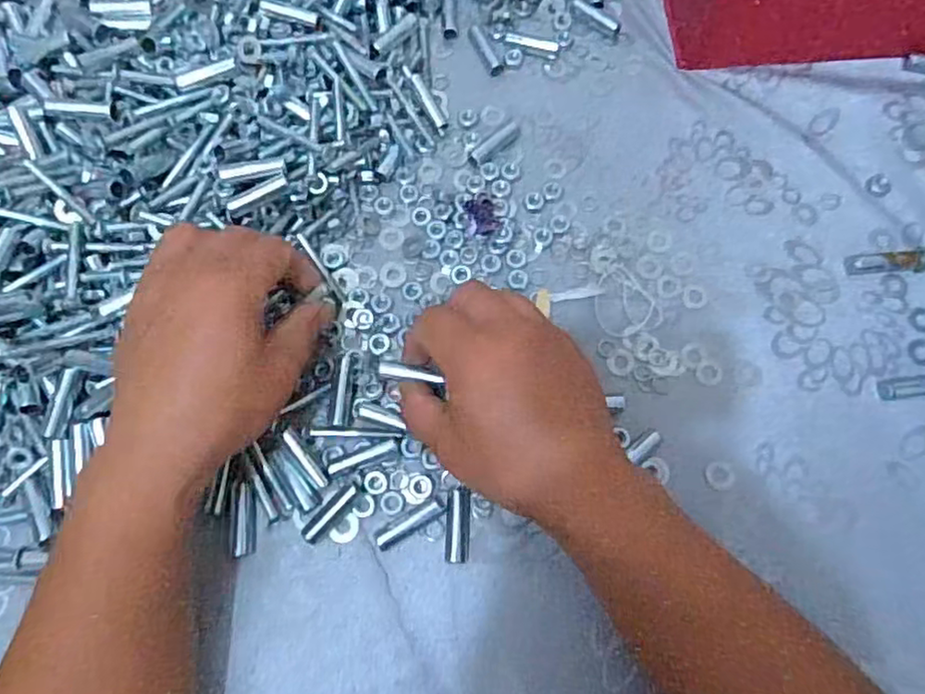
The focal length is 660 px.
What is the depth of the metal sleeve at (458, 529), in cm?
35.9
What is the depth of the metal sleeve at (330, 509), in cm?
35.9
